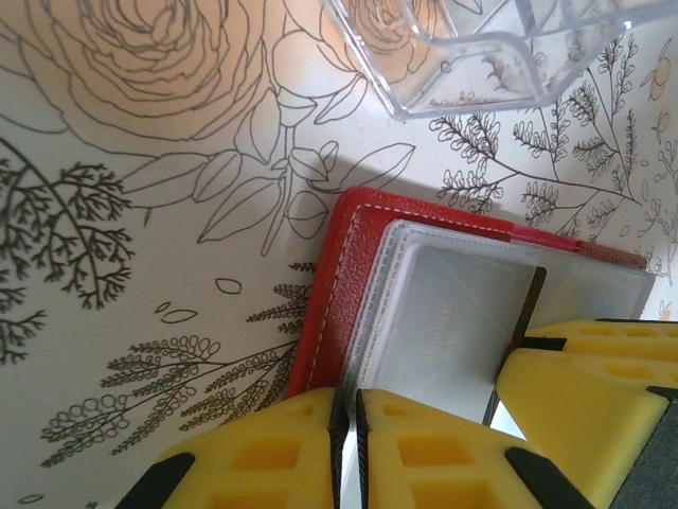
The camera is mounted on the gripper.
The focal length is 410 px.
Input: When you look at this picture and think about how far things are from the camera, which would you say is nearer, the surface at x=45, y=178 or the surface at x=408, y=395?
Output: surface at x=45, y=178
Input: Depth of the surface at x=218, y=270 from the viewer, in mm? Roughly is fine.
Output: 76
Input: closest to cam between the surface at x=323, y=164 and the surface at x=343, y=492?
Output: surface at x=323, y=164
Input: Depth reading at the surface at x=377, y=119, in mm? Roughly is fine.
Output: 85
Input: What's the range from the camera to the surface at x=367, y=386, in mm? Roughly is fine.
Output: 94
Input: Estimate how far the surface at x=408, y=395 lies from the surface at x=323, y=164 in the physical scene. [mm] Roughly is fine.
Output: 61
